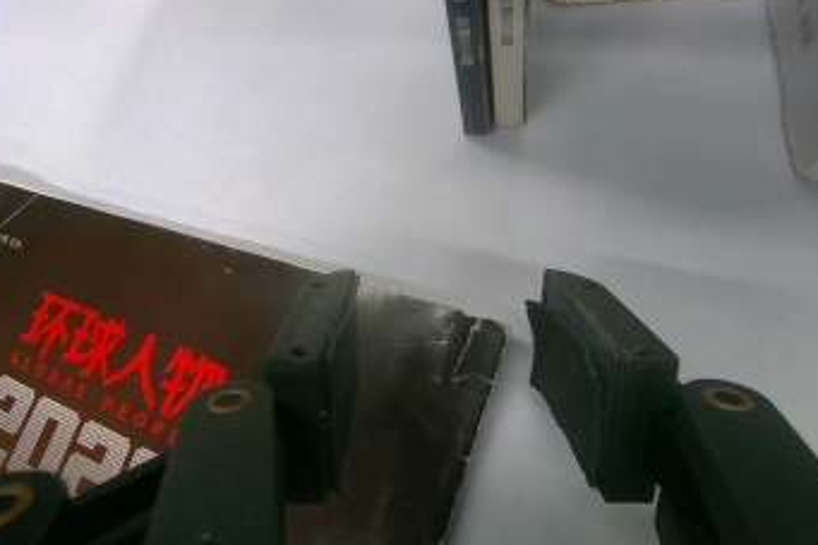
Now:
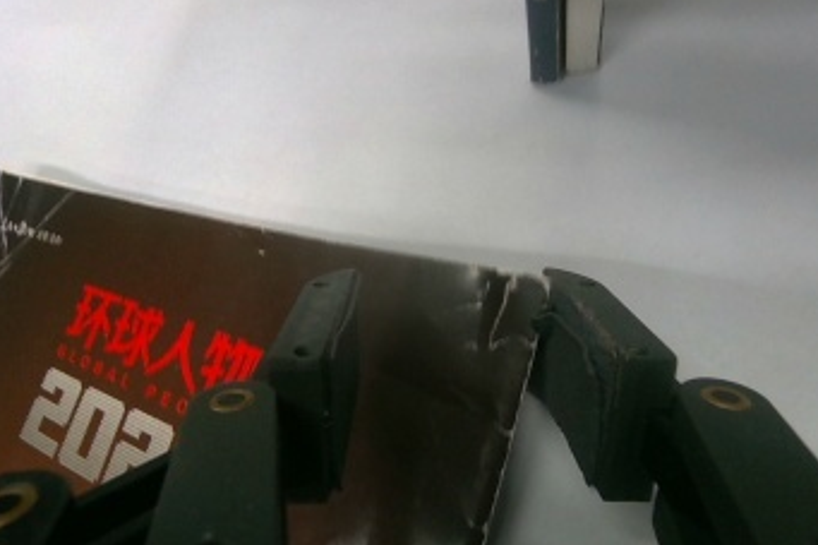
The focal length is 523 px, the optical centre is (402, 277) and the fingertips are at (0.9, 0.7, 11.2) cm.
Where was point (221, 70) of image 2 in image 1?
[178, 93]
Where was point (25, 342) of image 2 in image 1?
out of view
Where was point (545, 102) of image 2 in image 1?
[476, 153]
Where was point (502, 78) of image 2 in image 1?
[437, 126]
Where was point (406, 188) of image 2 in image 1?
[353, 221]
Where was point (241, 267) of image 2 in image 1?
[206, 284]
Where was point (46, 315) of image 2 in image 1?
[1, 320]
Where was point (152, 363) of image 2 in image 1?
[111, 375]
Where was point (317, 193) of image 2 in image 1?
[273, 217]
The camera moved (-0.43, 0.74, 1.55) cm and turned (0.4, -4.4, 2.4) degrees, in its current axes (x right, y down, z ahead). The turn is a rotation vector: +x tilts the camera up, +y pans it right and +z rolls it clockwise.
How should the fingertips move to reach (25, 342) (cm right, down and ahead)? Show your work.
Same point in image 1: out of view, so can't triangulate
Depth ≈ 16.6 cm
Right of the camera = (x − centre x) × depth / focal length = (25 − 402) × 16.6 / 523 = -12.0 cm
Down from the camera = (y − centre y) × depth / focal length = (342 − 277) × 16.6 / 523 = 2.1 cm
Offset = (right, down, depth) − fingertips = (-12.0, 2.1, 16.6) − (0.9, 0.7, 11.2) = (-12.9, 1.4, 5.4) cm
Between the fingers? no
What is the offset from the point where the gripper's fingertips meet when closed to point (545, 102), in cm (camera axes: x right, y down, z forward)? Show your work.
Same point in image 1: (476, 153)
Lens distortion: small
With the camera's turn undone = (476, 153) rotated by (-0.4, 4.4, -2.4) degrees = (512, 151)
Parallax in y = 151 − 102 = 49 px
Pixels from centre = 151 − 277 = -126 px
Depth = (focal length × move down − pixels from centre × move ahead) / parallax = (523 × 0.74 − (-126) × 1.55) / 49 = (387.02 − (-195.3)) / 49 = 582.32 / 49 = 11.9 cm
Right of the camera = (x − centre x) × depth / focal length = (545 − 402) × 11.9 / 523 = 3.3 cm
Down from the camera = (y − centre y) × depth / focal length = (102 − 277) × 11.9 / 523 = -4.0 cm
Offset = (right, down, depth) − fingertips = (3.3, -4.0, 11.9) − (0.9, 0.7, 11.2) = (2.4, -4.7, 0.7) cm
Between the fingers? no
